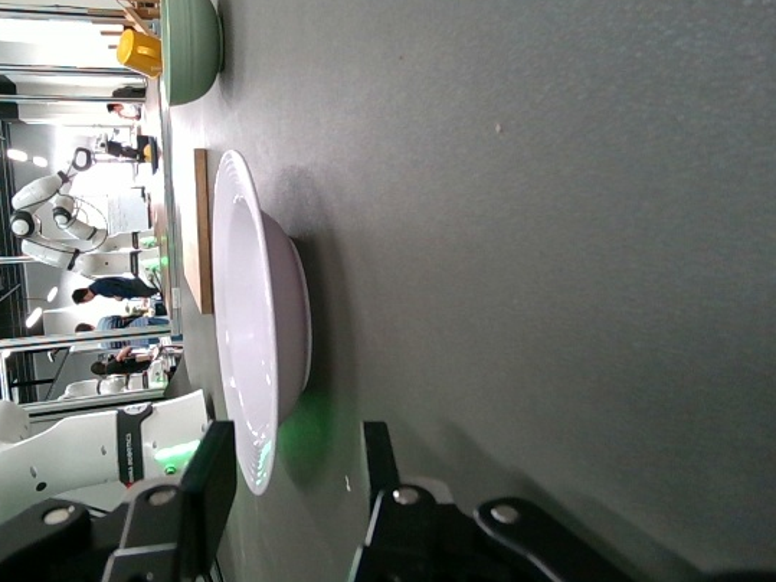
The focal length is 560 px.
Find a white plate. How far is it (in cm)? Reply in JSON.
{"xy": [255, 343], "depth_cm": 41.4}
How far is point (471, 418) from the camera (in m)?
0.17
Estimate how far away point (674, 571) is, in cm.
10.3
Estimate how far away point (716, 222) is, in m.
0.09
